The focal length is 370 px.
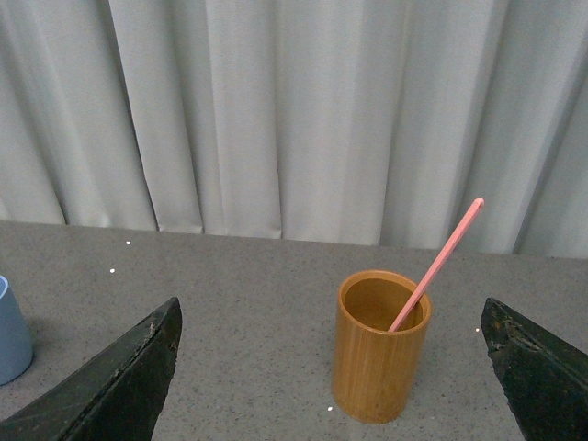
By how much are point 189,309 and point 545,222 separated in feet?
1.97

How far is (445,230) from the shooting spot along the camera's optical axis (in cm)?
60.3

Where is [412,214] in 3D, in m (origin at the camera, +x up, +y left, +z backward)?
(0.018, -0.202, -0.623)

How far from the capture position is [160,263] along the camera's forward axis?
1.895ft

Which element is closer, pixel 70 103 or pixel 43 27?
pixel 43 27

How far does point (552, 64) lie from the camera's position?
472 millimetres

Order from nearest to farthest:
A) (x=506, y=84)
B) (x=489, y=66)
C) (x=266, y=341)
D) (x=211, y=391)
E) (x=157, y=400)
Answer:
(x=157, y=400) → (x=211, y=391) → (x=266, y=341) → (x=489, y=66) → (x=506, y=84)

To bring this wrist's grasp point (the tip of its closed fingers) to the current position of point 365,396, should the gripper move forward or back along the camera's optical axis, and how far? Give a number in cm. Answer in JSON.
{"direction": "forward", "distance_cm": 23.8}

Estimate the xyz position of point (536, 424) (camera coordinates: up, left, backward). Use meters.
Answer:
(-0.044, -0.054, -0.080)

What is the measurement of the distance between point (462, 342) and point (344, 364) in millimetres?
192

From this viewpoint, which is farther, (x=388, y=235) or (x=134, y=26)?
(x=388, y=235)

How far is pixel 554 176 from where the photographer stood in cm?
58.4

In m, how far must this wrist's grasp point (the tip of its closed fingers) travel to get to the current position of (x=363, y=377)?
0.26

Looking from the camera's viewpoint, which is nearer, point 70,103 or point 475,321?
point 475,321

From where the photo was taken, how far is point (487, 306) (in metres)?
0.10

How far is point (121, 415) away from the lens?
72mm

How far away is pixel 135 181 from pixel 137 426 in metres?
0.59

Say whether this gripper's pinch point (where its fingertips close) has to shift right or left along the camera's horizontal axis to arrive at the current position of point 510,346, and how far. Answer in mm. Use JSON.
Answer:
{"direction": "right", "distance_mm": 44}

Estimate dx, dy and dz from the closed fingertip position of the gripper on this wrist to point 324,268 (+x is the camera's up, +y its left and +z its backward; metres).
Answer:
(-0.045, -0.039, -0.466)

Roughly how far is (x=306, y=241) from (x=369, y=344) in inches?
13.23

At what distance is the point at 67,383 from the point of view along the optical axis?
6.7 centimetres

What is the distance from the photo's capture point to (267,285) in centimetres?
53.5

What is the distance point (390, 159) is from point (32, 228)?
25.57 inches

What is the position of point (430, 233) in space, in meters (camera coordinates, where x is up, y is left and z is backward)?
(-0.015, -0.229, -0.616)

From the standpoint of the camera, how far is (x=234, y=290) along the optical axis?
52.4 cm

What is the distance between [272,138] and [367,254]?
239 millimetres

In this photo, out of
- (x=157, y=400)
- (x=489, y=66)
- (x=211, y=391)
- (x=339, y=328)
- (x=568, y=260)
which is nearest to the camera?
(x=157, y=400)
